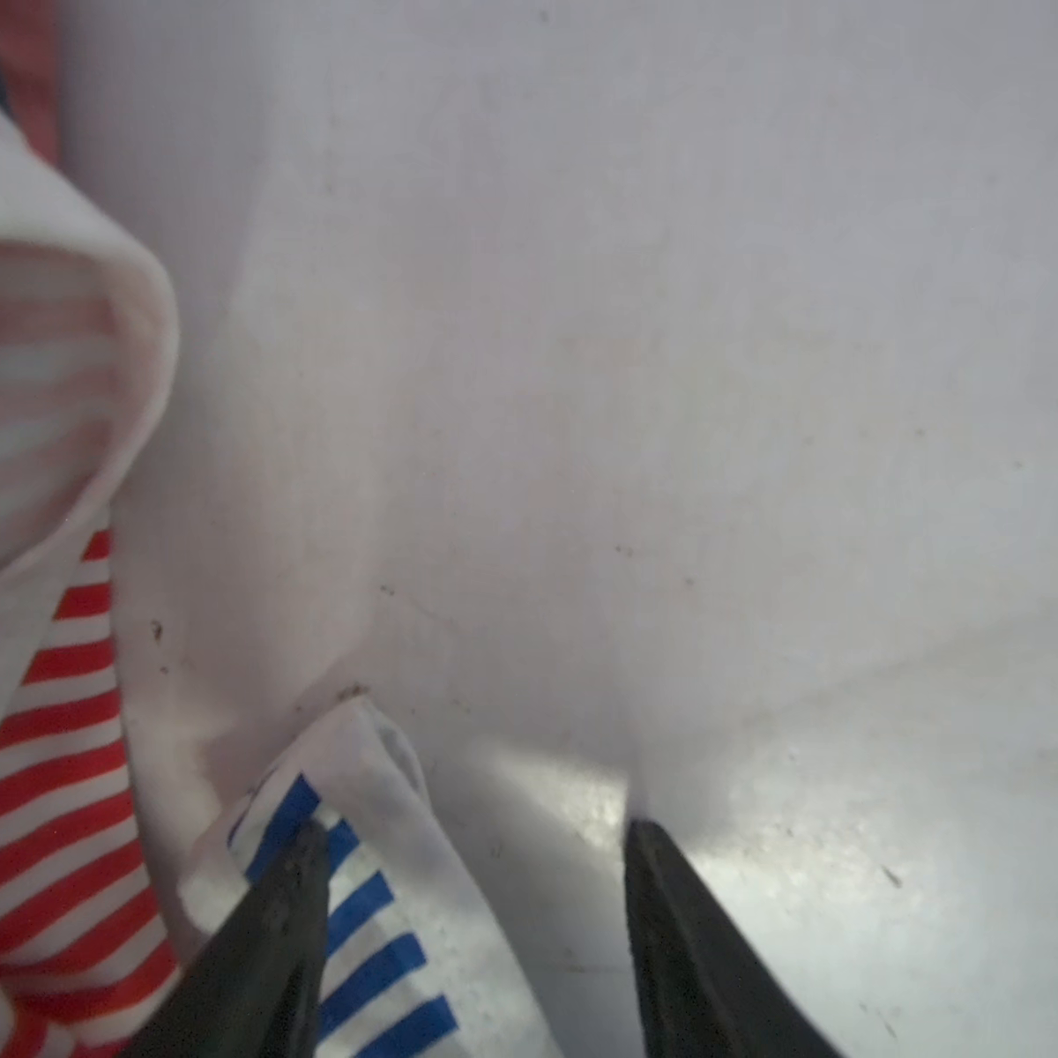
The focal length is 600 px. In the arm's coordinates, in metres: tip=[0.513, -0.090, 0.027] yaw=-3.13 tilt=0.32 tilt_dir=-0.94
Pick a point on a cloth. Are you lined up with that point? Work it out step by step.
Cloth: at (426, 989)
Spot straight below the gripper: (481, 866)
Gap right in the picture ≈ -0.007 m
Gap up in the picture ≈ -0.017 m
Picture right, in the arm's axes = (cos(yaw), sin(yaw)) = (cos(-3.13), sin(-3.13)) = (-1.000, -0.012)
Picture up, in the arm's axes = (-sin(yaw), cos(yaw)) = (0.012, -1.000)
Move = gap right * picture right + gap up * picture up = -0.007 * (-1.000, -0.012) + (-0.017) * (0.012, -1.000) = (0.007, 0.017) m
Goal = tip + move = (0.513, -0.090) + (0.007, 0.017) = (0.520, -0.073) m
Length of the move = sqrt(0.007^2 + 0.017^2) = 0.018 m
Lined up (within 0.02 m)? 0.018 < 0.02, so yes
